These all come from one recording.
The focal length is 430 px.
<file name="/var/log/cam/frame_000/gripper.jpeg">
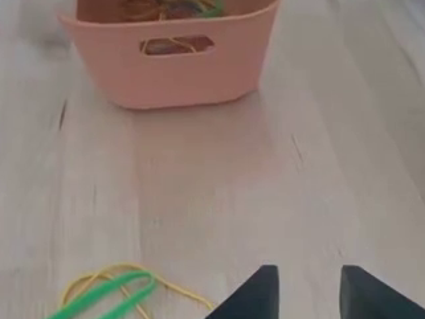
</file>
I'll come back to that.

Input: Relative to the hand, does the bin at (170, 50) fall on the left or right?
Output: left
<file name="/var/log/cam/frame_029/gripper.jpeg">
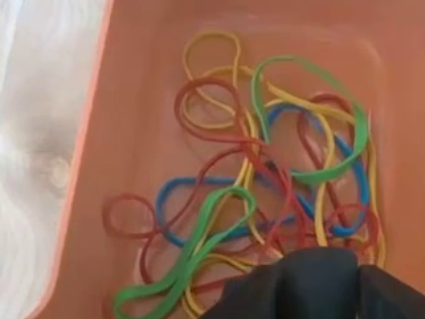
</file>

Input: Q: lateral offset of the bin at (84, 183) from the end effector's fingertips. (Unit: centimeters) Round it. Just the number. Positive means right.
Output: -8
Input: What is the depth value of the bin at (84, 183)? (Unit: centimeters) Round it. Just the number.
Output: 15
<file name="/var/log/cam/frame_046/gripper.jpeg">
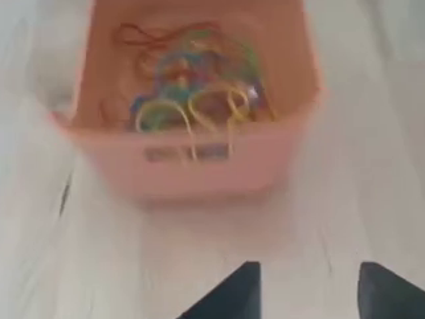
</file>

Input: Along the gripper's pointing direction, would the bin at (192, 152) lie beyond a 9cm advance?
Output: yep
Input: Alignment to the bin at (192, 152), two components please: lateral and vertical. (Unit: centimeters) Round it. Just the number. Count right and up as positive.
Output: -5, 1
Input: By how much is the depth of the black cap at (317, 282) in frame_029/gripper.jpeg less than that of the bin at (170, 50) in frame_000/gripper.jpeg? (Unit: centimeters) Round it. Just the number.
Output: 18
